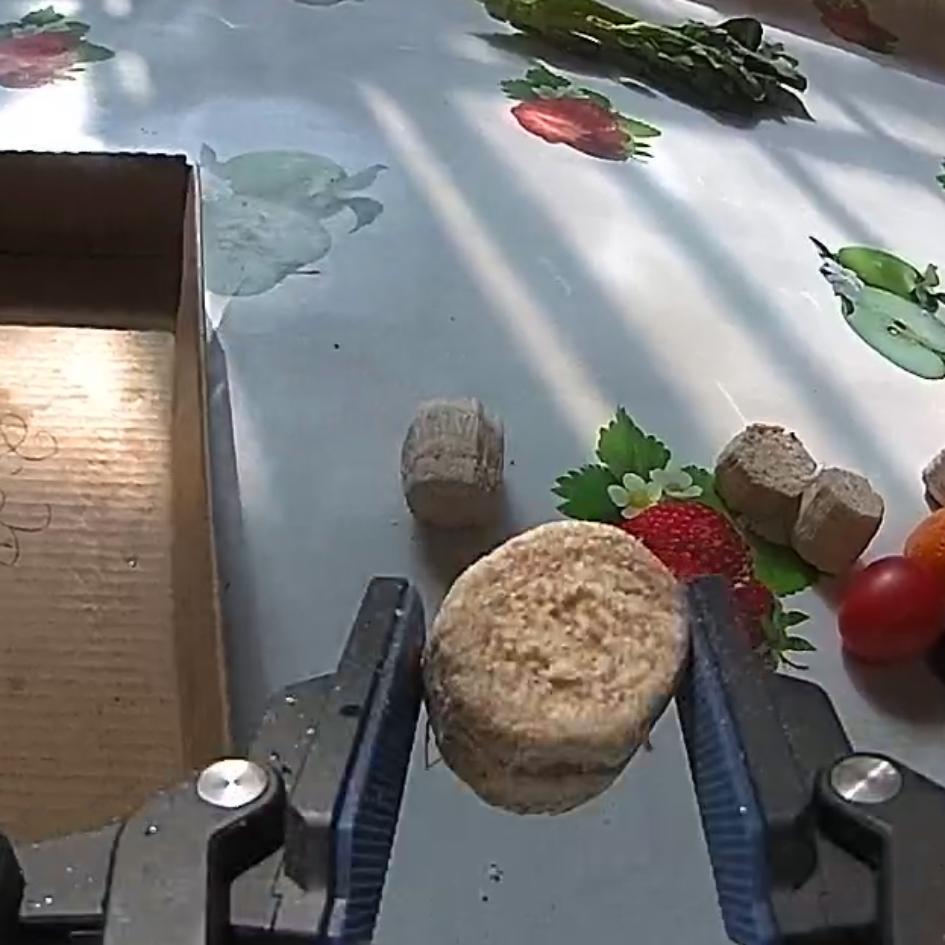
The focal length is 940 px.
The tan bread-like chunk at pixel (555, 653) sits 0.10 meters from the camera.
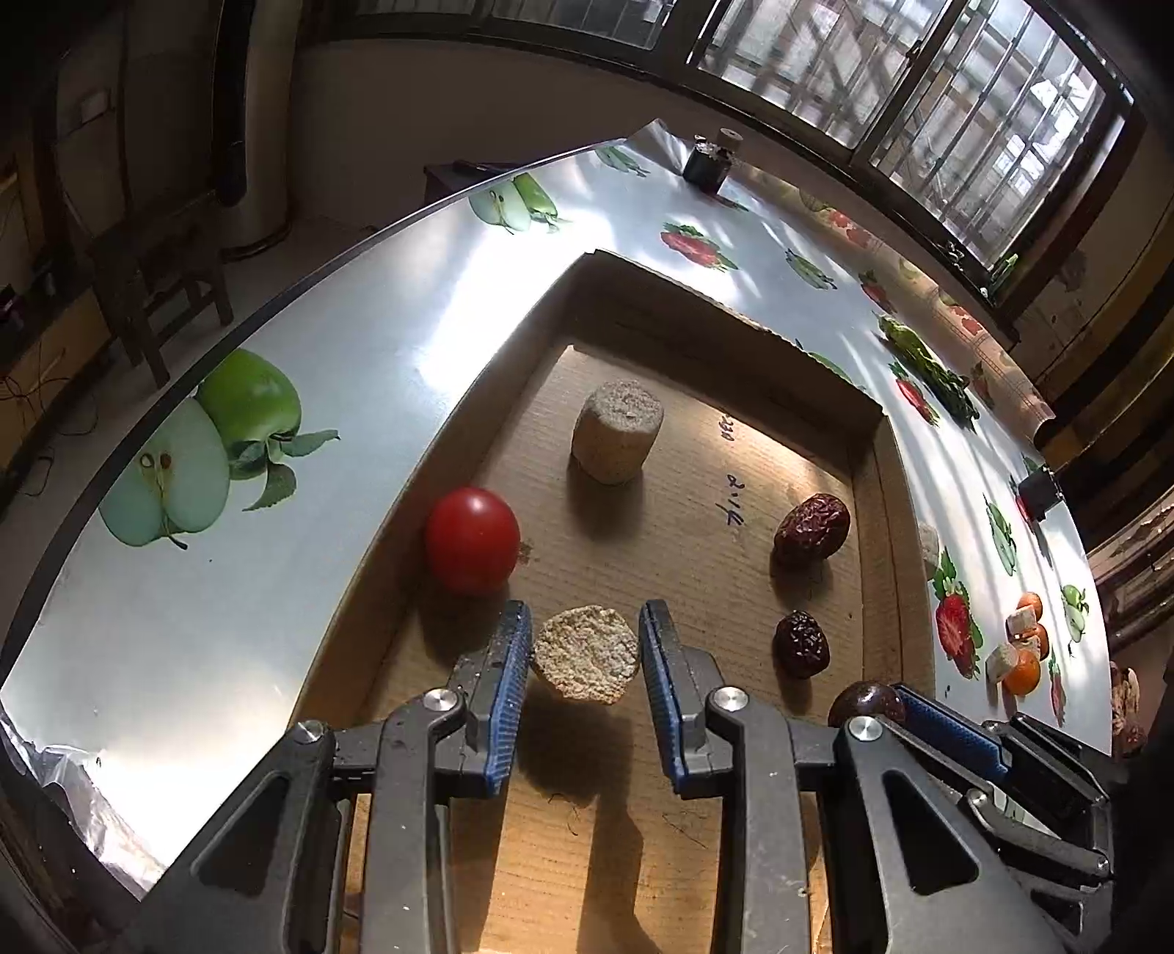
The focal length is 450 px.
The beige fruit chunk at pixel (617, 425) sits 0.16 meters from the camera.
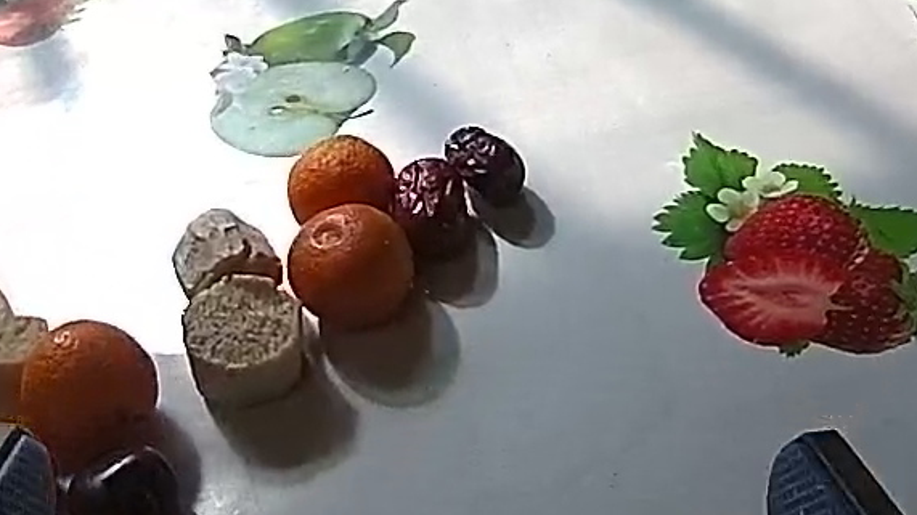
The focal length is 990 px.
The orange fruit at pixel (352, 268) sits 0.25 meters from the camera.
